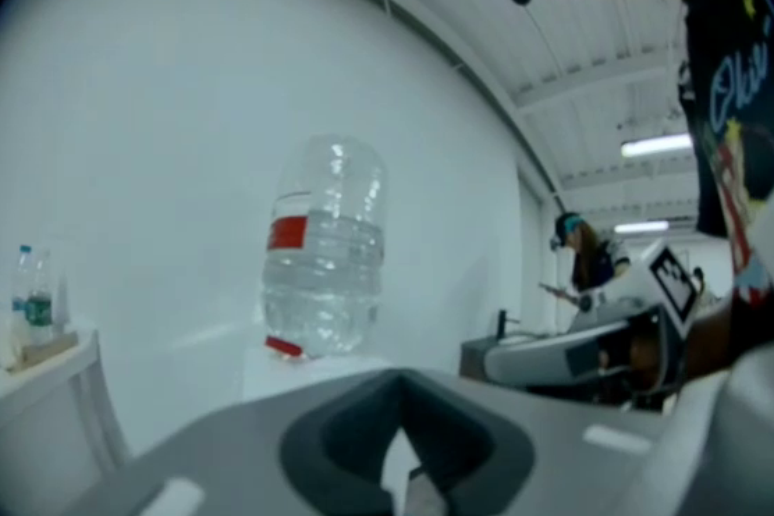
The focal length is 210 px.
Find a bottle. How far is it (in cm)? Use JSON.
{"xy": [325, 237], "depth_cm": 33.8}
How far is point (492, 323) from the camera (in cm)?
136.8
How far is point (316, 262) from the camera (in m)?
0.330
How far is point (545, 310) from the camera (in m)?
2.865
